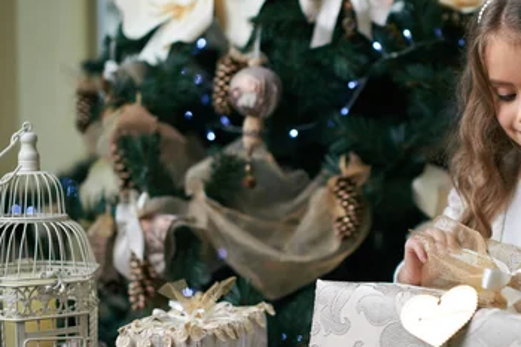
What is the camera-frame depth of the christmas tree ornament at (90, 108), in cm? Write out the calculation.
Edges: (85, 74), (85, 132)
True span across the line of sight ≈ 15.3 cm
Apparent span = 132 - 74 = 58 px
Focal length ≈ 850 px
Distance = focal length * true span / apparent span = 850 * 15.3 / 58 = 224.2 cm
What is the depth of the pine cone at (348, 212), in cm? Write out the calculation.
Edges: (343, 175), (347, 239)
True span across the line of sight ≈ 13.1 cm
Apparent span = sqrt((347 - 343)^2 + (239 - 175)^2) = 64 px
Distance = focal length * true span / apparent span = 850 * 13.1 / 64 = 174.0 cm
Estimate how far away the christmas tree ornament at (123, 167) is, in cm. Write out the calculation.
Edges: (115, 138), (127, 191)
True span across the line of sight ≈ 12.1 cm
Apparent span = sqrt((127 - 115)^2 + (191 - 138)^2) = 54 px
Distance = focal length * true span / apparent span = 850 * 12.1 / 54 = 190.5 cm
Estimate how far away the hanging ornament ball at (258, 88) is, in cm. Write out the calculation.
Edges: (255, 64), (255, 118)
True span across the line of sight ≈ 11.0 cm
Apparent span = 118 - 64 = 54 px
Distance = focal length * true span / apparent span = 850 * 11.0 / 54 = 173.1 cm
